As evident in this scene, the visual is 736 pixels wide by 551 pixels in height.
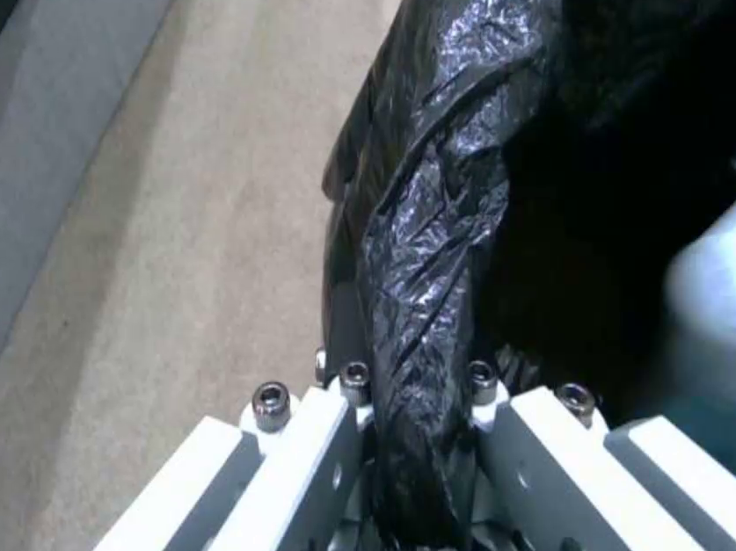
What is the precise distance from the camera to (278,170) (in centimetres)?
56.8

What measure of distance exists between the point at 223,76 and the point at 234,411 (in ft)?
1.28

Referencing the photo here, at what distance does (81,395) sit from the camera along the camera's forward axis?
45.9 centimetres

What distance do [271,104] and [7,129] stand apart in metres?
0.31

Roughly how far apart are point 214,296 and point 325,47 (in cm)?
33.9

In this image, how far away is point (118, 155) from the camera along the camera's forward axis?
1.938ft

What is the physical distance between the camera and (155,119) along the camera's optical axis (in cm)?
61.4

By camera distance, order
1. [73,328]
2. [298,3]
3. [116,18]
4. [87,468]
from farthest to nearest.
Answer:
[298,3] > [116,18] > [73,328] > [87,468]

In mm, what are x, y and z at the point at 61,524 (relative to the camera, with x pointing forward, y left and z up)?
(406, 296, -180)

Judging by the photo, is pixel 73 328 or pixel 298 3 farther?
pixel 298 3

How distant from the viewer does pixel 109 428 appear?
44.4 cm

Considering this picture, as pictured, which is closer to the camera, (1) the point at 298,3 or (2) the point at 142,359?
(2) the point at 142,359

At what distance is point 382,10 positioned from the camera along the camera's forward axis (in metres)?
0.68

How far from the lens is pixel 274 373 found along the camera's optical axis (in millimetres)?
462

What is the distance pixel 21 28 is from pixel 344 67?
0.39 m

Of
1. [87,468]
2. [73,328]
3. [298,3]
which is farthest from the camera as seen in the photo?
[298,3]

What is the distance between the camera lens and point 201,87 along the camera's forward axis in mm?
633

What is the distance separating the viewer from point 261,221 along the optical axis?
1.764ft

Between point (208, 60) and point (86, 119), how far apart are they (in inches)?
7.32

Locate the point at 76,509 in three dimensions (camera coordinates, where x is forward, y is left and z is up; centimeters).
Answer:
(41.1, 28.5, -17.1)

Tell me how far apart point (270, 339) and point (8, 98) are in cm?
33.4

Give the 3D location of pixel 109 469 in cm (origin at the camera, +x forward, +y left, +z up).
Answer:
(42.6, 26.1, -14.7)
